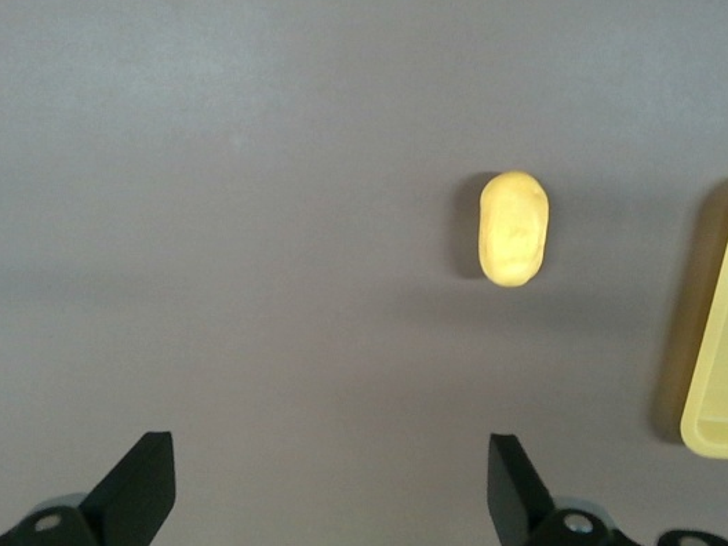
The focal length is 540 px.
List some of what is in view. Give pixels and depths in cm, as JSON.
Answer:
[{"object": "potato", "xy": [512, 230], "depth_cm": 40.6}]

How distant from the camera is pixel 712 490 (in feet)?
1.70

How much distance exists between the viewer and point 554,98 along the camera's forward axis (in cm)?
43.3

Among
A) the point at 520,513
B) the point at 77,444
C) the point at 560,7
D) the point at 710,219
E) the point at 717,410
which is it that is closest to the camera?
the point at 520,513

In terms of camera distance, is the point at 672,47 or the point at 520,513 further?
the point at 672,47

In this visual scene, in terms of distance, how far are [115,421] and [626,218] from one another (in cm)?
51.1

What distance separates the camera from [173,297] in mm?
488

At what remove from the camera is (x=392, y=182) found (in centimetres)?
45.5

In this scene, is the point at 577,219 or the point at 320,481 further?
the point at 320,481

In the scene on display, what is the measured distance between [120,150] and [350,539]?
0.43 metres

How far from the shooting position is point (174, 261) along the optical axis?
0.48 metres

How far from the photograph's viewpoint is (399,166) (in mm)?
452

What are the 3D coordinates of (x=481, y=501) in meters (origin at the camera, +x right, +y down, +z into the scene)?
(0.117, 0.226, 0.530)

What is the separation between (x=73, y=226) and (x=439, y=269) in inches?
12.90

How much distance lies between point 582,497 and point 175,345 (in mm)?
420

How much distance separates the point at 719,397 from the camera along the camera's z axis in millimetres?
491

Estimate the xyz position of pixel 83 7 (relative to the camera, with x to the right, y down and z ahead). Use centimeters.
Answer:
(-22.8, -21.5, 42.8)

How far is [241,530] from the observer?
0.55 meters
